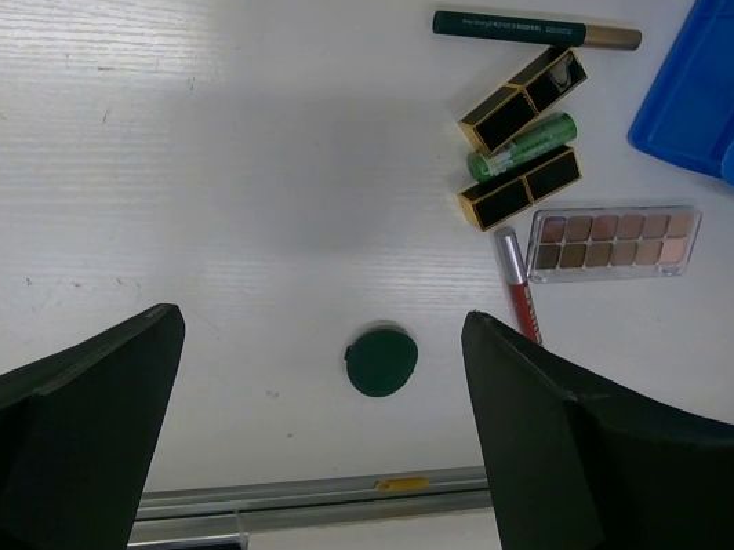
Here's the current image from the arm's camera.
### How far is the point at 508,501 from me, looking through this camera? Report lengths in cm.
About 11.7 cm.

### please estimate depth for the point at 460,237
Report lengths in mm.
About 369 mm.

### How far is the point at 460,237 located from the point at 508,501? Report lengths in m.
About 0.265 m.

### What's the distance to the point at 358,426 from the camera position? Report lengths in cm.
About 41.4 cm.

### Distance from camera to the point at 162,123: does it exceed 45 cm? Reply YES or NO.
NO.

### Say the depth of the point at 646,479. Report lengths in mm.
About 69 mm.

